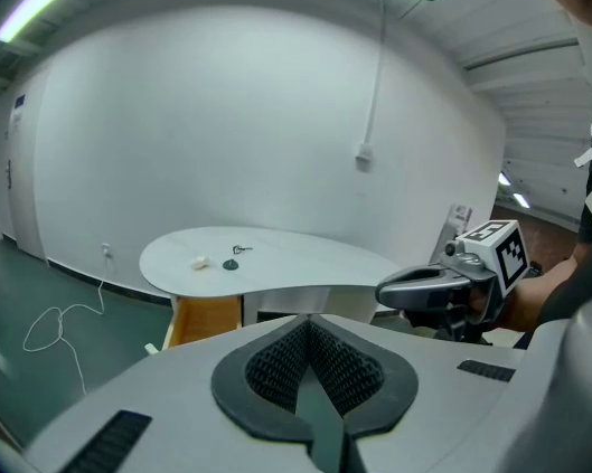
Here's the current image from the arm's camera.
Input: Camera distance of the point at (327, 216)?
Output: 107.0 cm
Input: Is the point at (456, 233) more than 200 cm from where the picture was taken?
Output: no
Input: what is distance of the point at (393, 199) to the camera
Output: 108.3 cm
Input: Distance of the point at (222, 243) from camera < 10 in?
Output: no
